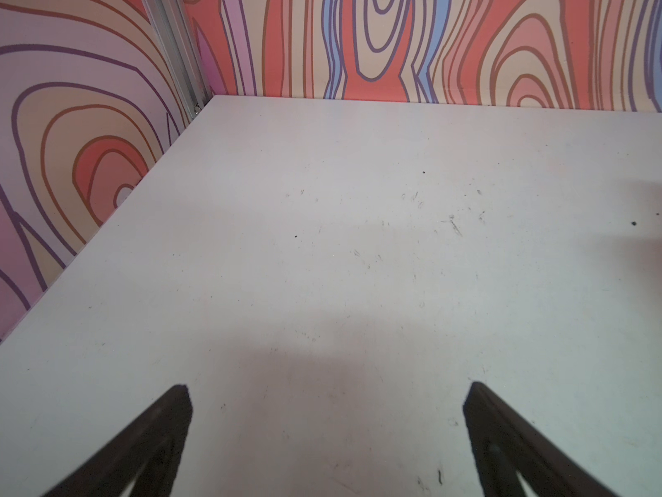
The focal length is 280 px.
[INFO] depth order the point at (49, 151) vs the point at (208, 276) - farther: point at (49, 151)
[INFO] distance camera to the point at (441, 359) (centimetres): 17.3
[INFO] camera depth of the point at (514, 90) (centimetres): 38.1
